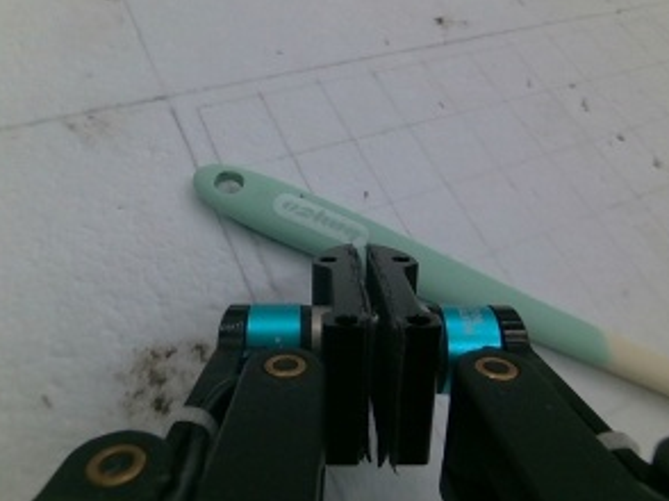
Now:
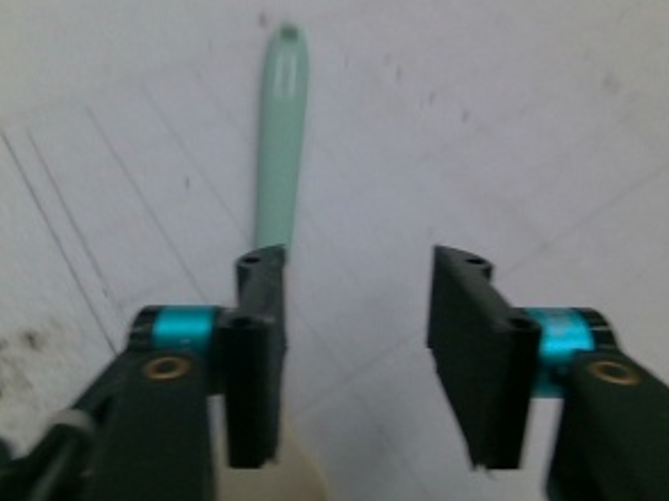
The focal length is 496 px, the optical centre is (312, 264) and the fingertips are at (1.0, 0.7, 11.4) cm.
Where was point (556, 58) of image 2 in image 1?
out of view
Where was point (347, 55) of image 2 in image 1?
[530, 76]
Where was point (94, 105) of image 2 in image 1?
[267, 93]
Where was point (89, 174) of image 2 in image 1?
[262, 168]
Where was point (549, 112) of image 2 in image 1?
out of view
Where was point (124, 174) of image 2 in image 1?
[297, 173]
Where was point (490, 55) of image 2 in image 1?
out of view
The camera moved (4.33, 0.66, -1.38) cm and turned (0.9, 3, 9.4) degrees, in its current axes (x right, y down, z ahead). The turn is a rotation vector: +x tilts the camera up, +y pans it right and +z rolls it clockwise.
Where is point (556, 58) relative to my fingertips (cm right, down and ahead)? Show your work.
In image 1: out of view, so can't triangulate
Estimated depth ≈ 21.3 cm
Right of the camera = (x - centre x) · depth / focal length = (556 - 312) · 21.3 / 496 = 10.5 cm
Down from the camera = (y - centre y) · depth / focal length = (58 - 264) · 21.3 / 496 = -8.8 cm
Offset = (right, down, depth) - fingertips = (10.5, -8.8, 21.3) - (1.0, 0.7, 11.4) = (9.5, -9.5, 9.9) cm
Between the fingers? no
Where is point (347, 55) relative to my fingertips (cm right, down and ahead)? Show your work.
In image 1: (530, 76)
Lens distortion: small
Without the rotation = (530, 76) rotated by (-0.9, -3, -9.4) degrees = (467, 58)
Parallax in x = 467 - 347 = 120 px
Pixels from centre = 467 - 312 = 155 px
Depth = (focal length · move right - pixels from centre · move ahead) / parallax = (496 · 4.33 - 155 · (-1.38)) / 120 = (2147.68 - (-213.9)) / 120 = 2361.58 / 120 = 19.7 cm
Right of the camera = (x - centre x) · depth / focal length = (347 - 312) · 19.7 / 496 = 1.4 cm
Down from the camera = (y - centre y) · depth / focal length = (55 - 264) · 19.7 / 496 = -8.3 cm
Offset = (right, down, depth) - fingertips = (1.4, -8.3, 19.7) - (1.0, 0.7, 11.4) = (0.4, -9.0, 8.3) cm
Between the fingers? no
